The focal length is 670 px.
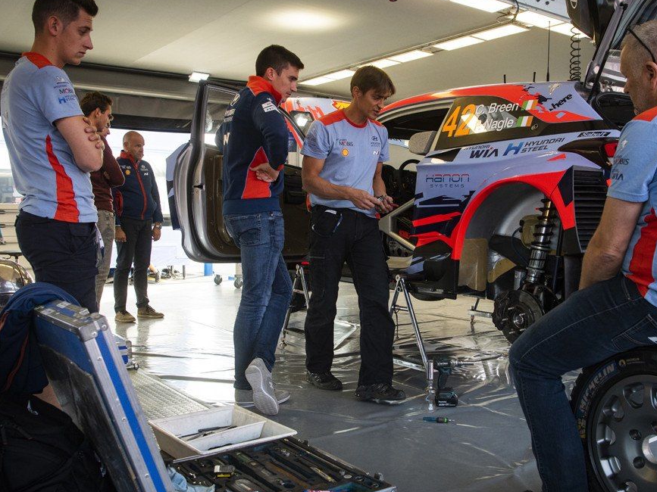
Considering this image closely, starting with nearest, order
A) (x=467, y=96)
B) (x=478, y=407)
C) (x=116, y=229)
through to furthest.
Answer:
1. (x=478, y=407)
2. (x=467, y=96)
3. (x=116, y=229)

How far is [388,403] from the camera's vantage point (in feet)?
11.2

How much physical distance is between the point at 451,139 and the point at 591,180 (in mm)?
1037

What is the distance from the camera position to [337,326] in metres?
6.03

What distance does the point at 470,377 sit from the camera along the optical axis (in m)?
4.05

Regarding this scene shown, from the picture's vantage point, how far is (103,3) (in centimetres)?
848

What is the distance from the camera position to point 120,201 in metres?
6.33

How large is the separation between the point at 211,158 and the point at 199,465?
3.27 m

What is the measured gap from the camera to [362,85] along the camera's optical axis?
137 inches

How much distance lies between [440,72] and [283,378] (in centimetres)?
931

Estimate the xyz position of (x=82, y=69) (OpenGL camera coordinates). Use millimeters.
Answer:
(-4064, 2932, -11529)

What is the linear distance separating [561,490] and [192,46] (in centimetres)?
980

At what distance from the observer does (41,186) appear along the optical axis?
2.34 metres

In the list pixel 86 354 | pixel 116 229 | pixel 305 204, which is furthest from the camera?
pixel 116 229

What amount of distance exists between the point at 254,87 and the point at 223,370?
6.12 feet

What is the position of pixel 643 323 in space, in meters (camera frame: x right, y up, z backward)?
(0.85, -0.21, -1.77)

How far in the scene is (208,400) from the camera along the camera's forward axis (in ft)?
11.8

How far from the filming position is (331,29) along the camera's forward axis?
9.69 m

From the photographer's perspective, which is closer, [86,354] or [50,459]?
[86,354]

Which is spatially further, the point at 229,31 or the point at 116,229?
the point at 229,31

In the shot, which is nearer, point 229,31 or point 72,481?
point 72,481

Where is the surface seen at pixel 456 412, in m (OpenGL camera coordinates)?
(0.64, -0.83, -3.28)

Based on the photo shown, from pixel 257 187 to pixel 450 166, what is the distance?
50.3 inches
